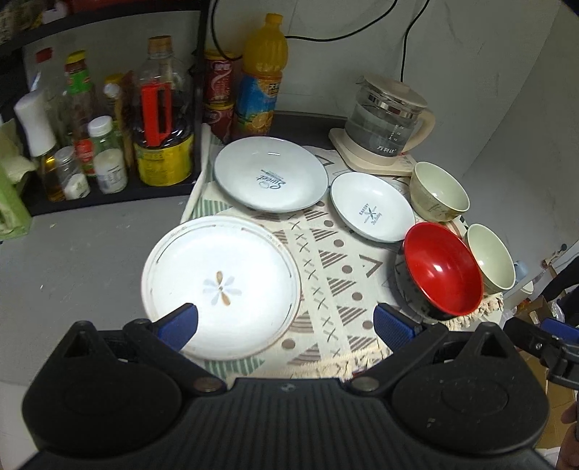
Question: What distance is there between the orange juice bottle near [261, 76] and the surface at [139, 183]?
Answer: 28.8cm.

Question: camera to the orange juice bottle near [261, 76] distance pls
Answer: 41.7cm.

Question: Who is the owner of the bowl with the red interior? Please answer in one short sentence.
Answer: The owner of the bowl cannot be determined from the photo.

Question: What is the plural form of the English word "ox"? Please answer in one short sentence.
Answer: The plural form of "ox" is "oxen".

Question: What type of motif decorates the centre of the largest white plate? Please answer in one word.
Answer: Floral

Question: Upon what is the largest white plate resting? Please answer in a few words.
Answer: On a patterned cloth

